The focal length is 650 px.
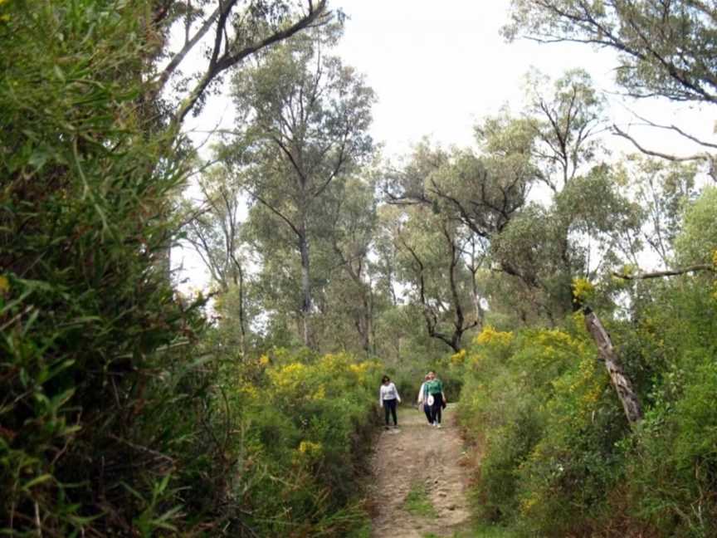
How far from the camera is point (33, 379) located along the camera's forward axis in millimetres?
1219

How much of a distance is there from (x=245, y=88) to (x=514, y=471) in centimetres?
2133

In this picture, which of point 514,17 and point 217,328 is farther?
point 514,17

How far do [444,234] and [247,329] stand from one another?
11.7m

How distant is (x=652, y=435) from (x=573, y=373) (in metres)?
3.17

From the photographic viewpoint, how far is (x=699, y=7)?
1525 centimetres

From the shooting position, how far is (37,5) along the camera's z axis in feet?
5.03

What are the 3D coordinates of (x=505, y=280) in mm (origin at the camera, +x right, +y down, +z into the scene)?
(6795, 517, 29797)

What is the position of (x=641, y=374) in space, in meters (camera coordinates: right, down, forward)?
(3.33, 1.25, 7.61)

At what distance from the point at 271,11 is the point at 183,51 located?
2.45 metres

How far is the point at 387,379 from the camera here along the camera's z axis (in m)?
17.2

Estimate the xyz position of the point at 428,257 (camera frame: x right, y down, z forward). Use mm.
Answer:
(3858, -616, 35531)

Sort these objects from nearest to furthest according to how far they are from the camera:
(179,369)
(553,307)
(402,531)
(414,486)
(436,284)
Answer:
1. (179,369)
2. (402,531)
3. (414,486)
4. (553,307)
5. (436,284)

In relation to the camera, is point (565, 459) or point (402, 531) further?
point (402, 531)

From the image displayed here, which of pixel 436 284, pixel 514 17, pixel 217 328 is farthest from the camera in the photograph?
pixel 436 284

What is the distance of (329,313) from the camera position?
41562 millimetres

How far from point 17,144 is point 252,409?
716cm

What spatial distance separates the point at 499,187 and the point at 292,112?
952 cm

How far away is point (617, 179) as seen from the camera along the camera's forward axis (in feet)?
97.3

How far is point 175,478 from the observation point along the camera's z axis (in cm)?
158

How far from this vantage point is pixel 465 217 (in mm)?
25922

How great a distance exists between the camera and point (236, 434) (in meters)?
2.28

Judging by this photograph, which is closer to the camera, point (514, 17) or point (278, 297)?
point (514, 17)
